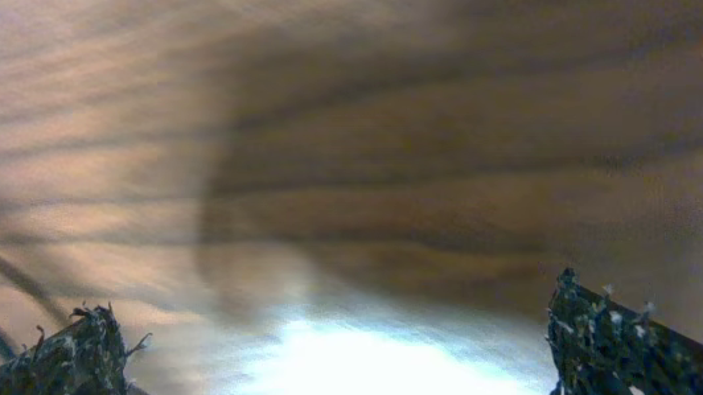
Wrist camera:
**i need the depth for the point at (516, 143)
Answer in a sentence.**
The point at (516, 143) sits about 11.1cm away.

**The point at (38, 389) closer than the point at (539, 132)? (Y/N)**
Y

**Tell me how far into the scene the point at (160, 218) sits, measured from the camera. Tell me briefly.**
12.6cm.

